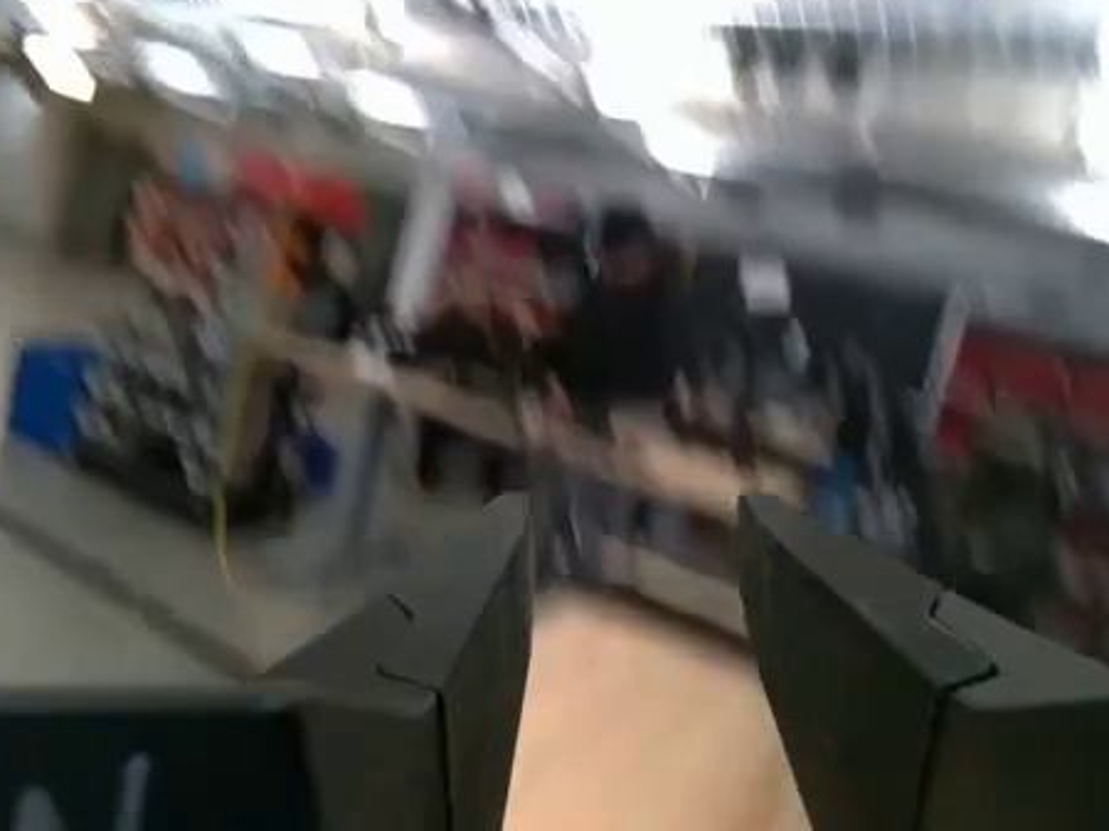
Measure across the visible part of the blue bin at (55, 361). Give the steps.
True span ≈ 44.1 cm
Opposite edges: (35, 444), (61, 342)
Span in the image = sqrt((61 - 35)^2 + (444 - 342)^2) = 105 px
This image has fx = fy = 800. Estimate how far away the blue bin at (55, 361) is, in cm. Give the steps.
Distance from the camera = focal length * true span / span in the image = 800 * 44.1 / 105 = 336.0 cm
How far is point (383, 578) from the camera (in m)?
2.936
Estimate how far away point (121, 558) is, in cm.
252.1
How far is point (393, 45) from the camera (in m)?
3.971
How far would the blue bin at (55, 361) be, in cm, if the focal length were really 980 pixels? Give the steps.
Distance from the camera = focal length * true span / span in the image = 980 * 44.1 / 105 = 411.6 cm
